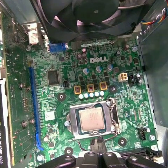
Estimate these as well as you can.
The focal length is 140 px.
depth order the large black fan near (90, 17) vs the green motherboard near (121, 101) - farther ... the green motherboard
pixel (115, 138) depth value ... 19 centimeters
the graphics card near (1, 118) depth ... 12 centimeters
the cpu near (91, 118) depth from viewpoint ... 19 centimeters
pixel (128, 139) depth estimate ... 19 centimeters
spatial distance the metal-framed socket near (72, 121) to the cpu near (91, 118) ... 3 centimeters
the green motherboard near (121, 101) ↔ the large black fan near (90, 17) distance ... 13 centimeters
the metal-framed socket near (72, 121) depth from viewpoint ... 19 centimeters
